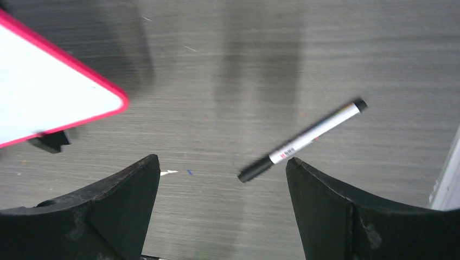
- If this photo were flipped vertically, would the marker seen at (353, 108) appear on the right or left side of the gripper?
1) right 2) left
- 1)
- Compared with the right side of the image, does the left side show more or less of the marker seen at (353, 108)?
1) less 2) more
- 1)
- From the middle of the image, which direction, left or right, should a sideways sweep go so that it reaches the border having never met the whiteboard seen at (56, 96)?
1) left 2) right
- 2)
